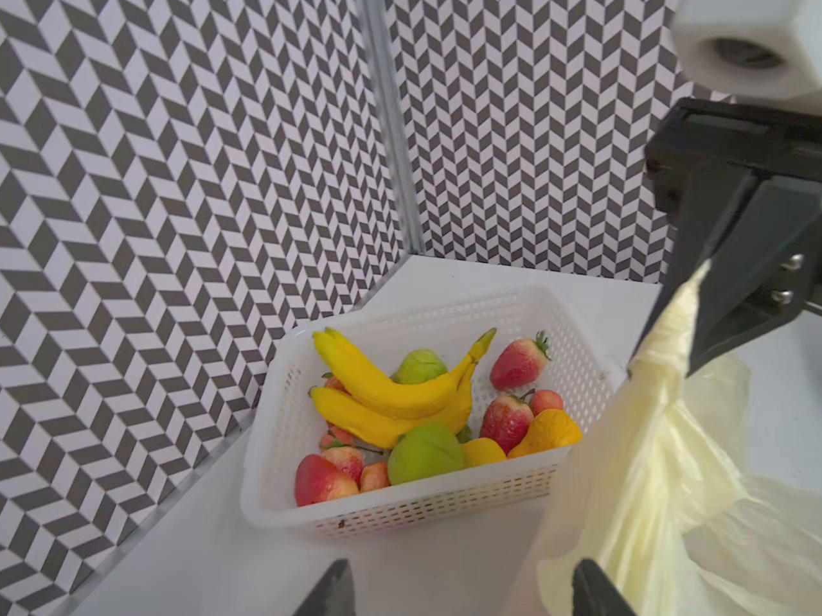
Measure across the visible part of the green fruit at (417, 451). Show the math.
Real span ~ 6.6 cm
Opposite edges: (388, 459), (459, 442)
Span in the image = sqrt((459 - 388)**2 + (459 - 442)**2) = 73 px
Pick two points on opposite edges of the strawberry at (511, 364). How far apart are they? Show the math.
Real span ~ 7.2 cm
Opposite edges: (490, 372), (547, 353)
Span in the image = sqrt((547 - 490)**2 + (372 - 353)**2) = 60 px
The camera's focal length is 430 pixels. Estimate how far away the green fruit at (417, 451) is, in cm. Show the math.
Distance = focal length * real span / span in the image = 430 * 6.6 / 73 = 38.9 cm
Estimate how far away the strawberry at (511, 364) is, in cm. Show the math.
Distance = focal length * real span / span in the image = 430 * 7.2 / 60 = 51.6 cm
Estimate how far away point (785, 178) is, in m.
0.149
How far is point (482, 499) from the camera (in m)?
0.414
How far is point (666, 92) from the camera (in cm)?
59.9
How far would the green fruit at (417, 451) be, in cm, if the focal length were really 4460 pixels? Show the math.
Distance = focal length * real span / span in the image = 4460 * 6.6 / 73 = 403.2 cm
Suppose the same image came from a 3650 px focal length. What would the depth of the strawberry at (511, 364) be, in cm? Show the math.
Distance = focal length * real span / span in the image = 3650 * 7.2 / 60 = 438.0 cm
